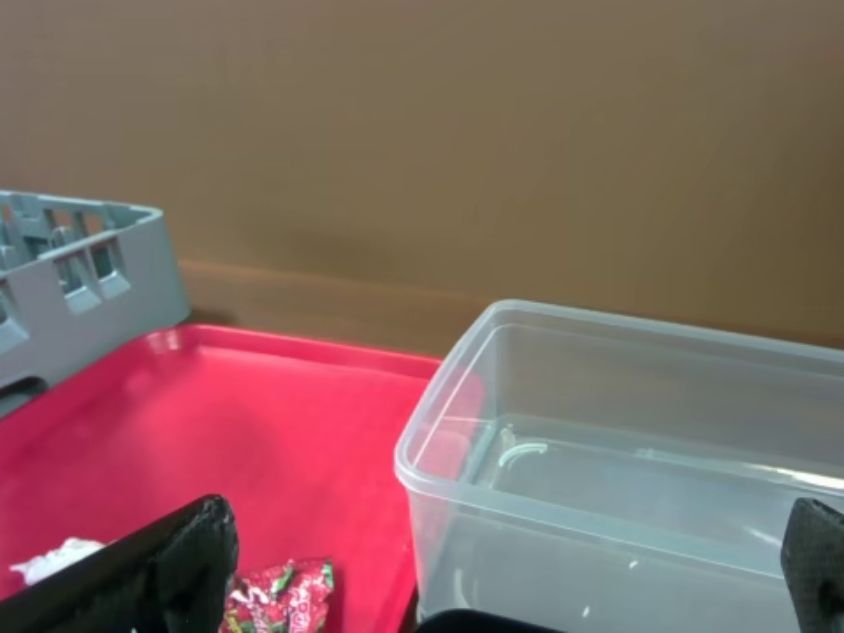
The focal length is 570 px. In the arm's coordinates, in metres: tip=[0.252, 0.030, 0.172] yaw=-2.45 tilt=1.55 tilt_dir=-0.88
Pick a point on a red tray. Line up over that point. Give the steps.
Red tray: pixel (254, 422)
Spot straight below the gripper: below the picture
Error right in the picture ≈ -0.171 m
Error up in the picture ≈ 0.260 m
Picture right, in the arm's axes = (cos(yaw), sin(yaw)) = (cos(-2.45), sin(-2.45)) = (-0.770, -0.638)
Picture up, in the arm's axes = (-sin(yaw), cos(yaw)) = (0.638, -0.770)
Move = error right × picture right + error up × picture up = -0.171 × (-0.770, -0.638) + 0.260 × (0.638, -0.770) = (0.298, -0.091) m
New position = tip + move = (0.252, 0.030) + (0.298, -0.091) = (0.550, -0.061) m
Length of the move = √(0.298² + (-0.091)²) = 0.312 m
Lined up before moving (within 0.02 m)? 0.312 ≥ 0.02, so no
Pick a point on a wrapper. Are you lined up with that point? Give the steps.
Wrapper: pixel (278, 595)
Spot straight below the gripper: below the picture
Error right in the picture ≈ -0.102 m
Error up in the picture ≈ 0.120 m
Picture right, in the arm's axes = (cos(yaw), sin(yaw)) = (cos(-2.45), sin(-2.45)) = (-0.770, -0.638)
Picture up, in the arm's axes = (-sin(yaw), cos(yaw)) = (0.638, -0.770)
Move = error right × picture right + error up × picture up = -0.102 × (-0.770, -0.638) + 0.120 × (0.638, -0.770) = (0.155, -0.027) m
New position = tip + move = (0.252, 0.030) + (0.155, -0.027) = (0.407, 0.003) m
Length of the move = √(0.155² + (-0.027)²) = 0.157 m
Lined up (within 0.02 m)? 0.157 ≥ 0.02, so no
